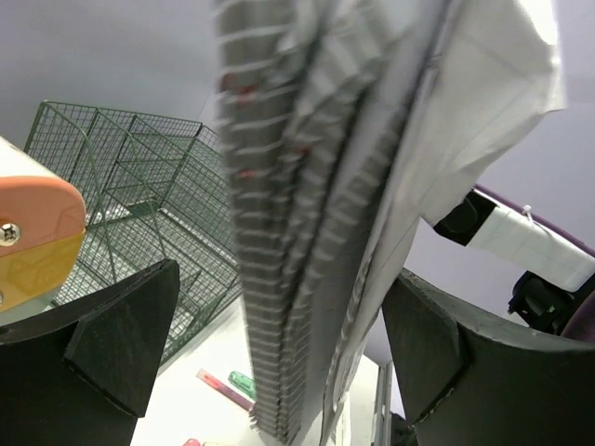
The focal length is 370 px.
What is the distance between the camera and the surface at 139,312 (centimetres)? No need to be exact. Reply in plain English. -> The depth of the surface at 139,312 is 11 centimeters.
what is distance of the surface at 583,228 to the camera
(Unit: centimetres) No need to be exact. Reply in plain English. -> The photo places the surface at 583,228 at a depth of 67 centimeters.
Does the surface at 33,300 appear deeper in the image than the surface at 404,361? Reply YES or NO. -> YES.
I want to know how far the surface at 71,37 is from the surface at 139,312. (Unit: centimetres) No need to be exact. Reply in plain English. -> The estimated distance from the surface at 139,312 to the surface at 71,37 is 56 centimeters.
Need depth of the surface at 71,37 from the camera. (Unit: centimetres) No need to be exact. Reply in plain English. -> The estimated depth of the surface at 71,37 from the camera is 51 centimeters.
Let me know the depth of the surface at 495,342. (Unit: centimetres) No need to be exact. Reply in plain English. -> The distance from the camera to the surface at 495,342 is 7 centimeters.
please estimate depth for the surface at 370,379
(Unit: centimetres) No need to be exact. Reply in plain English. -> The surface at 370,379 lies at roughly 80 centimeters from the camera.
